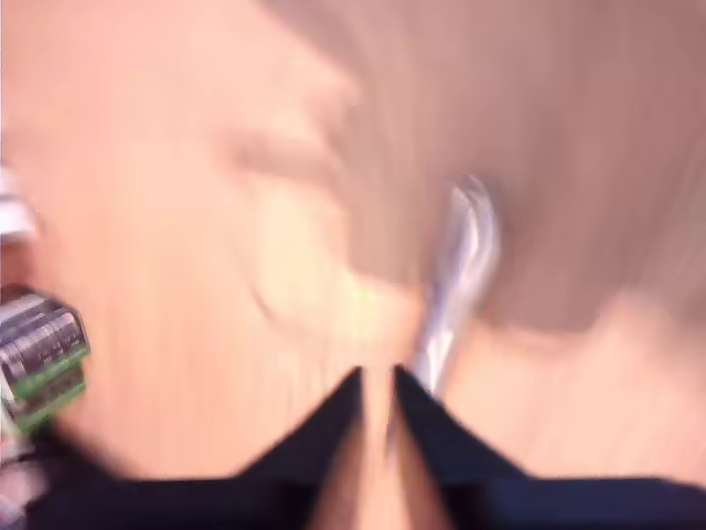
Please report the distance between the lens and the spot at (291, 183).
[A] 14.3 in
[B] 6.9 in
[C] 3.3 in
B
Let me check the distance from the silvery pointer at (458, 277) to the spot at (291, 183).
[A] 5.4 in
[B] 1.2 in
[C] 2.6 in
C
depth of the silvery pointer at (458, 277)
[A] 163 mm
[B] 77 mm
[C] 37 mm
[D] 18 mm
A
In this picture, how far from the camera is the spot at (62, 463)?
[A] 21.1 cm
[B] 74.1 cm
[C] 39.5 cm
C
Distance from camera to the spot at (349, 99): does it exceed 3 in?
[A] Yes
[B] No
A
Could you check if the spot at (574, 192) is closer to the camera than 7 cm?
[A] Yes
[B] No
B
